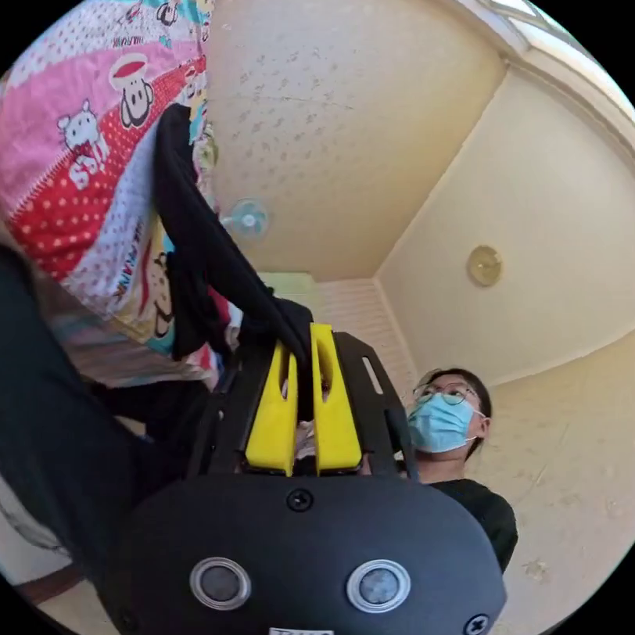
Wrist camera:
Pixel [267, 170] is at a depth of 1.7 metres.
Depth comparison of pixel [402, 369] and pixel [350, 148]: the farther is pixel [402, 369].
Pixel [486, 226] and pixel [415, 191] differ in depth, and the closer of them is pixel [486, 226].
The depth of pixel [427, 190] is 2.3 metres.
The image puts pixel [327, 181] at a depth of 2.0 metres.
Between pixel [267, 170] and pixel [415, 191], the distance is 1.8 metres.
